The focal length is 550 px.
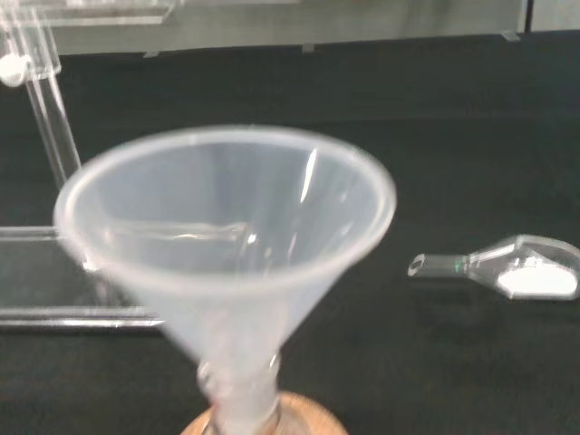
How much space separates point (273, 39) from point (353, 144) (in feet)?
1.739

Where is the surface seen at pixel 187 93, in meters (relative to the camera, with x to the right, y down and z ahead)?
(-0.133, -0.157, 0.700)

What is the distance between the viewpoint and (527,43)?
0.766 meters

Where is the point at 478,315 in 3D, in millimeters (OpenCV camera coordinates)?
(108, 57, 324)

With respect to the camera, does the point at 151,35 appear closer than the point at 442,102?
No

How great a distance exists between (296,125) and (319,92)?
0.327 ft

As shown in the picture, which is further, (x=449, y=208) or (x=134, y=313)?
(x=449, y=208)

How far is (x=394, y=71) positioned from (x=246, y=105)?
0.671 ft

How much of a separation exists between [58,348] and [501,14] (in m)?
0.891

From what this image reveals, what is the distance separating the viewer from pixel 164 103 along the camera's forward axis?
0.673 metres

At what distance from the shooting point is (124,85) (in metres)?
0.744

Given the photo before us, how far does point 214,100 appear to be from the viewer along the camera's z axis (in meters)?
0.674

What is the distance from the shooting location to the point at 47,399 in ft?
0.978

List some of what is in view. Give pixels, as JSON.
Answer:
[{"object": "small clear scoop-shaped weighing funnel", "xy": [512, 270]}]

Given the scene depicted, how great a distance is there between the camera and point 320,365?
30.2 cm

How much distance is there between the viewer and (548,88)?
618 mm

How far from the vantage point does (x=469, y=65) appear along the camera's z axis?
0.708 metres

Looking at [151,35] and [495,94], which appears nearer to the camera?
[495,94]
